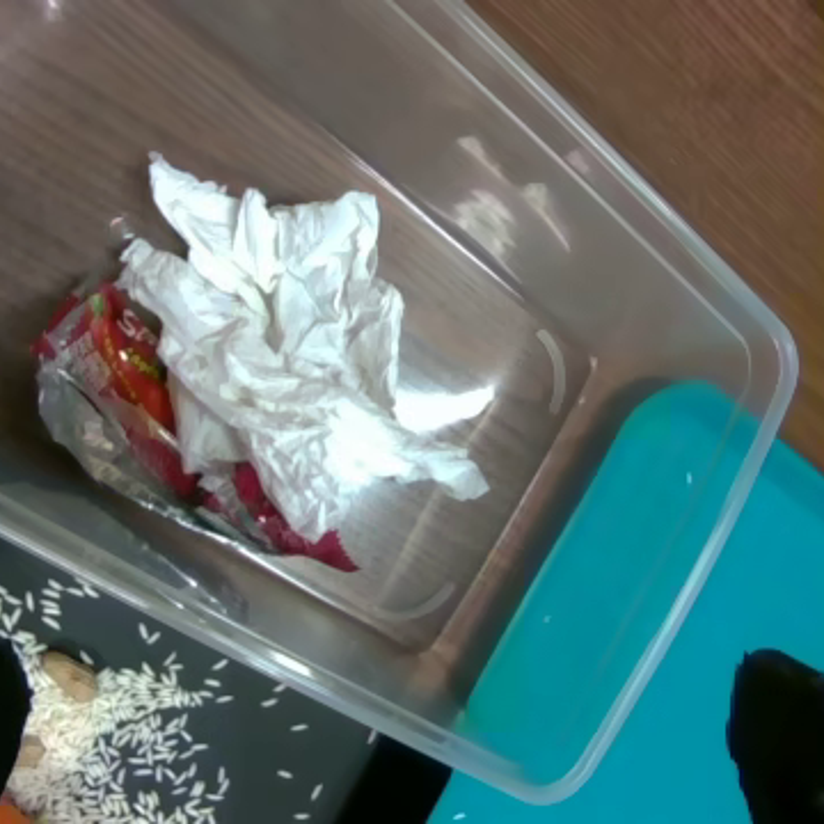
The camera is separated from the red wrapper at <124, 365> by 252 mm.
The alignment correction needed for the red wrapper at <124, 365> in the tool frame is 86 mm left and 23 mm down.
